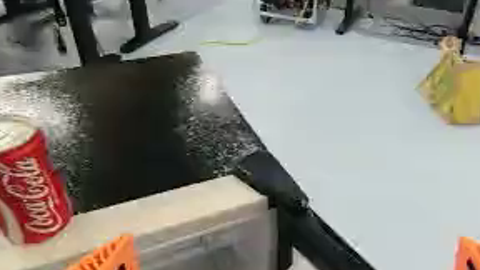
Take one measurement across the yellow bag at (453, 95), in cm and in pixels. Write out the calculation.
Physical size ≈ 31.8 cm
Edges: (443, 116), (471, 60)
Size in pixels = √((471 − 443)² + (116 − 60)²) = 63 px
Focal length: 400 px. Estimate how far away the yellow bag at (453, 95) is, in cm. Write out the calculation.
Distance = focal length × physical size ÷ size in pixels = 400 × 31.8 ÷ 63 = 201.9 cm
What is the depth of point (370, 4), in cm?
334.2
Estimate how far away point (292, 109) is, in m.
2.13
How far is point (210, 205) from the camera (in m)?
0.41
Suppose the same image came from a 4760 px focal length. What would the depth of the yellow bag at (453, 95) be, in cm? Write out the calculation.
Distance = focal length × physical size ÷ size in pixels = 4760 × 31.8 ÷ 63 = 2402.7 cm
